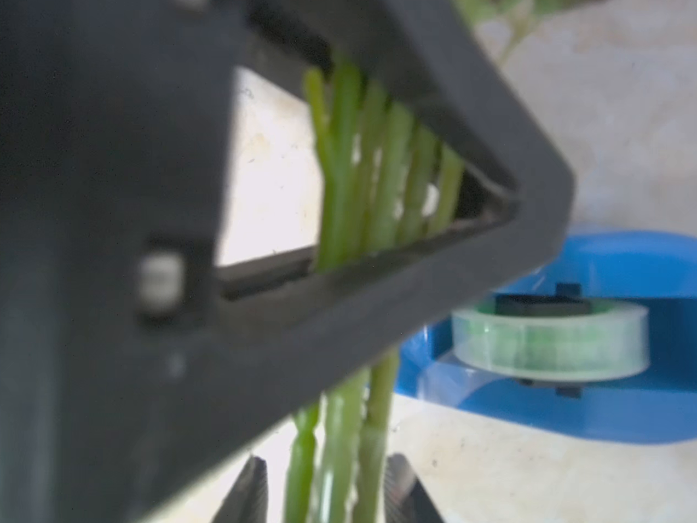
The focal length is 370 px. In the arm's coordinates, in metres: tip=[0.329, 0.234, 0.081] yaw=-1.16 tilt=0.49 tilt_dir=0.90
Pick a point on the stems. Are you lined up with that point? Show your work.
Stems: at (337, 450)
Going straight down, the gripper lands at: (330, 455)
Error right in the picture: about 0.009 m
Error up in the picture: about 0.019 m
Picture right, in the arm's axes = (cos(yaw), sin(yaw)) = (cos(-1.16), sin(-1.16)) = (0.399, -0.917)
Picture up, in the arm's axes = (-sin(yaw), cos(yaw)) = (0.917, 0.399)
Move = error right * picture right + error up * picture up = 0.009 * (0.399, -0.917) + 0.019 * (0.917, 0.399) = (0.021, -0.001) m
Goal = tip + move = (0.329, 0.234) + (0.021, -0.001) = (0.350, 0.233) m
Length of the move = sqrt(0.021^2 + (-0.001)^2) = 0.021 m
Lined up (within 0.02 m)? 0.021 >= 0.02, so no
